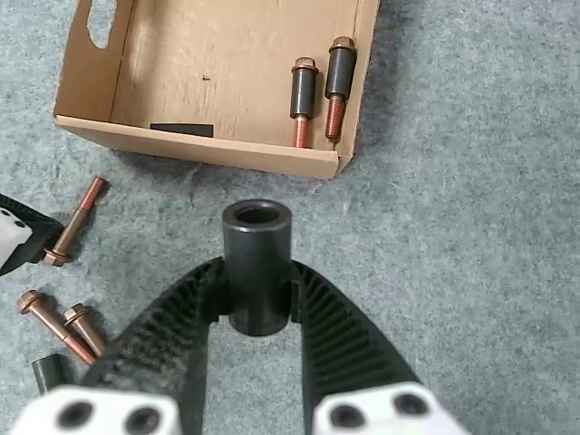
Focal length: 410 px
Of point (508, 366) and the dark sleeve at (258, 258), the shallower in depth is the dark sleeve at (258, 258).
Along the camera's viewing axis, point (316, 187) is 31.6 cm out.
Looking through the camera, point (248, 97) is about 32.7 cm away.
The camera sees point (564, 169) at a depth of 30.5 cm.
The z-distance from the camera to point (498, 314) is 29.9 cm.
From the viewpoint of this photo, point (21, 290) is 32.9 cm away.
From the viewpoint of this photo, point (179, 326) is 10.1 cm away.
